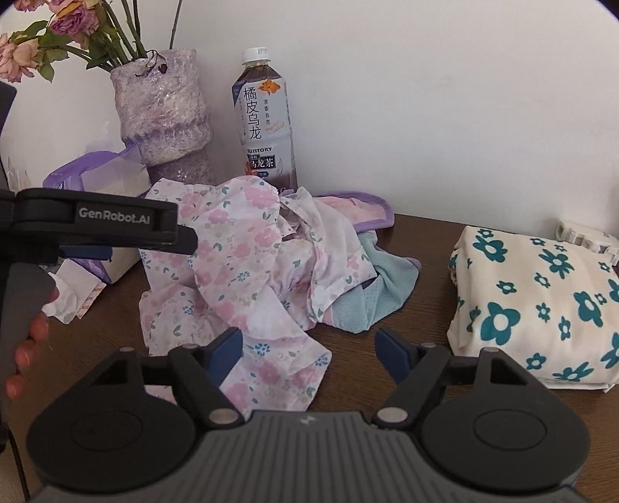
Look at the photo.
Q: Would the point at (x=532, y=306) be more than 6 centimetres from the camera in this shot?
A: yes
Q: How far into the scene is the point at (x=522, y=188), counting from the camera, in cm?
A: The depth is 27.0 centimetres.
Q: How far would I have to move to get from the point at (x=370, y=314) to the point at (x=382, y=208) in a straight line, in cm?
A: About 18.0 centimetres.
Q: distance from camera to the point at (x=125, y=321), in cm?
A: It's roughly 23.3 centimetres from the lens.
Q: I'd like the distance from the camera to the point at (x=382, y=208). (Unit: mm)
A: Roughly 350 millimetres from the viewpoint.
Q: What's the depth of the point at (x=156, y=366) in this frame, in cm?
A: About 7.8 centimetres from the camera.
